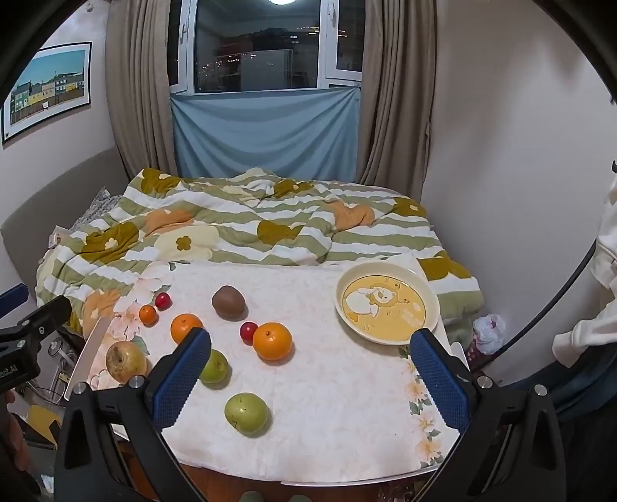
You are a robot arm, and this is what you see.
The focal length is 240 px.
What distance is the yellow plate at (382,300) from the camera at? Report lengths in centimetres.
Approx. 43.6 cm
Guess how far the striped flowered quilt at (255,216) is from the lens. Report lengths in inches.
Approx. 37.6 in
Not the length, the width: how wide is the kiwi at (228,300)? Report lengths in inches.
Approx. 2.5 in
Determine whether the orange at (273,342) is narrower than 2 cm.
No
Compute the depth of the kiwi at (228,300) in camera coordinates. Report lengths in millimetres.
Approx. 385 mm
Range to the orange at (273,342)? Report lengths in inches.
Approx. 12.6 in
